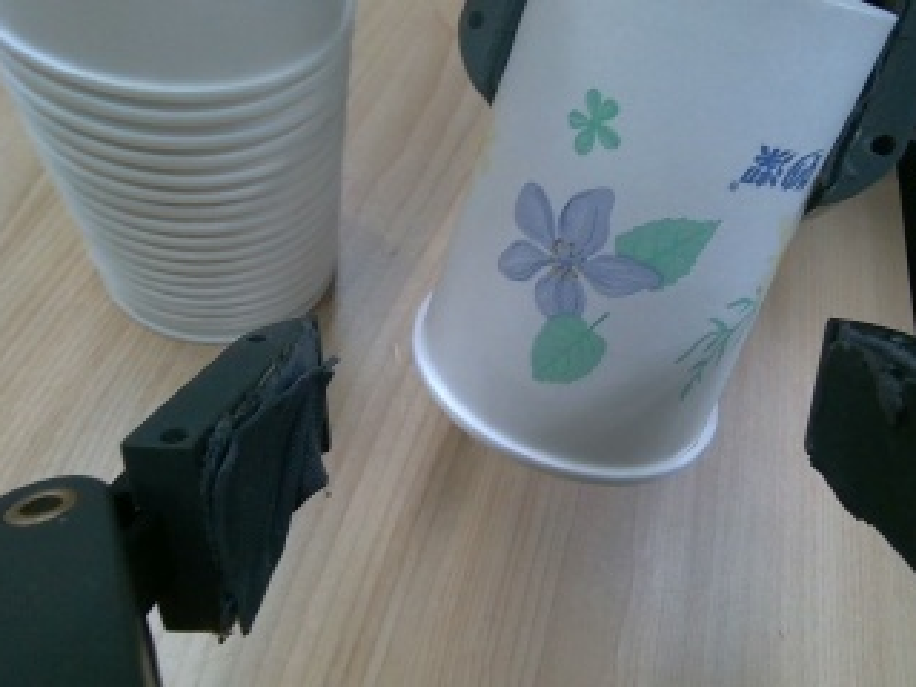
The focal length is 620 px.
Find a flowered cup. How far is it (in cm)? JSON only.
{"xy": [674, 107], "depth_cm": 8.7}
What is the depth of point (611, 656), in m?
0.175
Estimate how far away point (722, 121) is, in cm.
8.7
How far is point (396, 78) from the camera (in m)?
0.268
